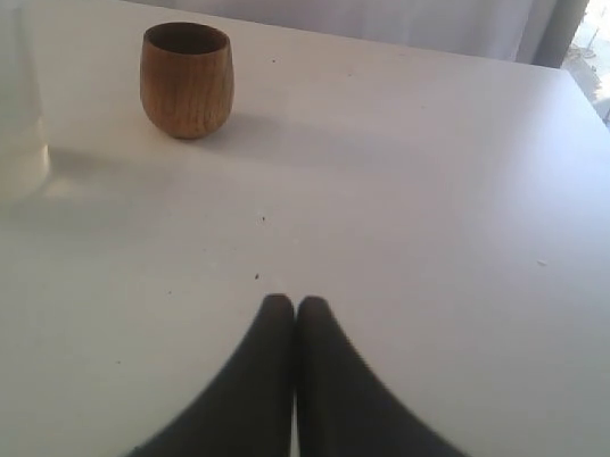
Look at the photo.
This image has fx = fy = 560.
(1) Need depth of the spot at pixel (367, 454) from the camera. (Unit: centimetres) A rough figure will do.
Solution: 7 cm
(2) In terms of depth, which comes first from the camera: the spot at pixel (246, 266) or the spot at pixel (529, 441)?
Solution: the spot at pixel (529, 441)
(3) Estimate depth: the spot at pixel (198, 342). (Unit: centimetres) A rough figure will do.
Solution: 31 cm
